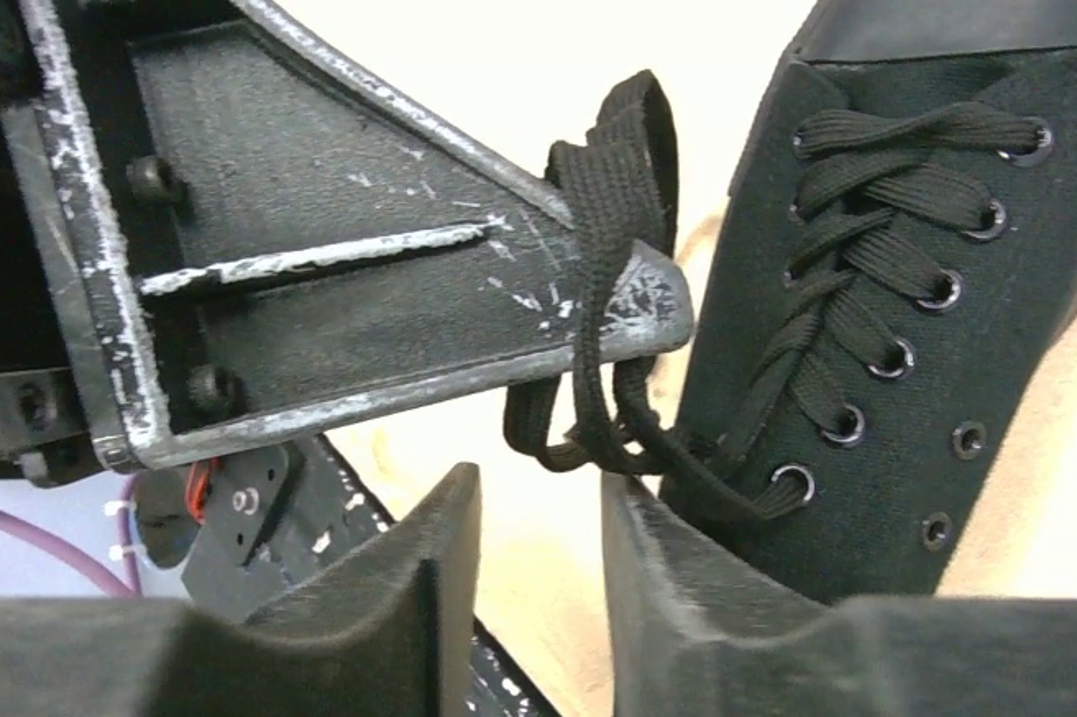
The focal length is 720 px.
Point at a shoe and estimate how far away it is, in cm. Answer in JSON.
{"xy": [941, 179], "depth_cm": 14.3}
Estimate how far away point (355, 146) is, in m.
0.105
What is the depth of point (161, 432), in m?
0.093
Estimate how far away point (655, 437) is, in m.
0.126
